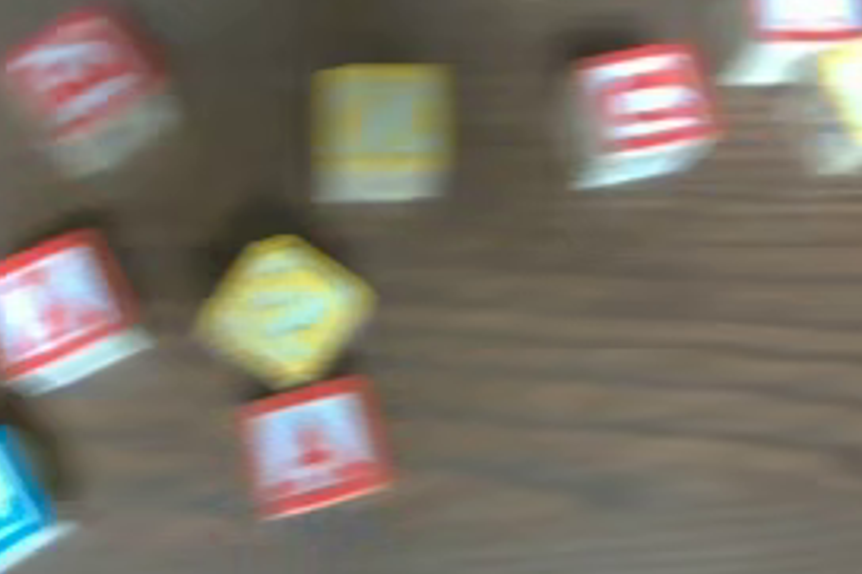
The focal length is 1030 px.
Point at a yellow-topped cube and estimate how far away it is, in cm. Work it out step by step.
Pixel: (289, 309)
Endpoints: (226, 273), (340, 349)
Span in pixels = √((340 - 226)² + (349 - 273)²) = 137 px
Physical span ≈ 3.6 cm
Depth = focal length · physical span / span in pixels = 1030 · 3.6 / 137 = 27.1 cm
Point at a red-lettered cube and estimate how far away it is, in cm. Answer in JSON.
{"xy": [49, 299], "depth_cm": 26.4}
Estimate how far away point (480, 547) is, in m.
0.29
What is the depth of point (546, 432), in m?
0.30
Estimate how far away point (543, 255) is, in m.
0.31
